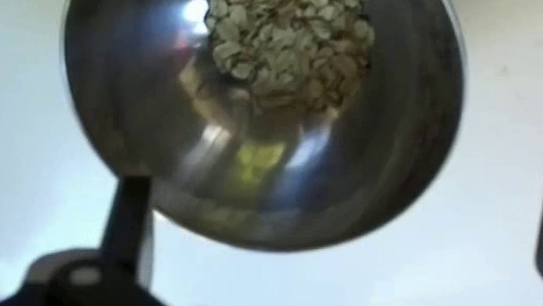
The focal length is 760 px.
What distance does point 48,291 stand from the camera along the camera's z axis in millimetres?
112

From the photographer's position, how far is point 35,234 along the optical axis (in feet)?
1.178

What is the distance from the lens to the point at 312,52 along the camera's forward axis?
0.880 feet

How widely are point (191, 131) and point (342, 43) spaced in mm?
61

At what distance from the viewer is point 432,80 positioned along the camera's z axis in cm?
22.7

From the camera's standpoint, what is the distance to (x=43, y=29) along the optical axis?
0.300 m

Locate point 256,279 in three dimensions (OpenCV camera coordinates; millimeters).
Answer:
(-7, 56, 337)

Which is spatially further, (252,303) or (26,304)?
(252,303)

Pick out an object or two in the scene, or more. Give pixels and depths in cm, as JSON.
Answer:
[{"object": "bowl", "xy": [248, 170], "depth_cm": 25.8}]

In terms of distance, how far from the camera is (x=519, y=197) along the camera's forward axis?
28.9 cm

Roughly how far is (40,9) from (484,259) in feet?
0.657

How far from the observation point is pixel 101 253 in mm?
123

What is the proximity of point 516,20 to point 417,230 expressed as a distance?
0.092 meters

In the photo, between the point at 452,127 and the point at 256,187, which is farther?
the point at 256,187

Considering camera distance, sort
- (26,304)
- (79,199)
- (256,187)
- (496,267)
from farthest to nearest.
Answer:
1. (79,199)
2. (496,267)
3. (256,187)
4. (26,304)

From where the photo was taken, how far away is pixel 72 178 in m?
0.336

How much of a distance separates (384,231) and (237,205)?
8.3 cm

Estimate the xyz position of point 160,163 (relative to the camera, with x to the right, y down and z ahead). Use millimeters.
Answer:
(-37, 3, 247)
